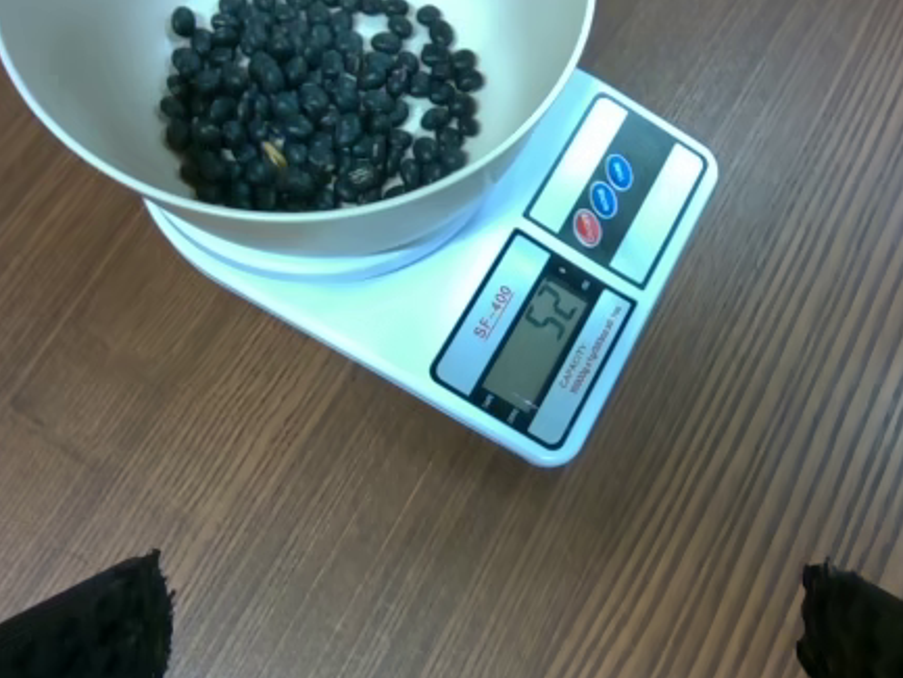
Q1. The bowl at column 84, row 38 — left of the gripper or not?
A) No
B) Yes
A1. B)

Q2. In this picture, how far from the camera is the scale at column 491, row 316?
A) 0.43m
B) 0.15m
C) 0.25m
A2. C)

Q3. How far in front of the tool tip does the bowl sit along the gripper's axis, ignoring sideways offset?
A) 0.08m
B) 0.16m
C) 0.30m
D) 0.55m
A3. B)

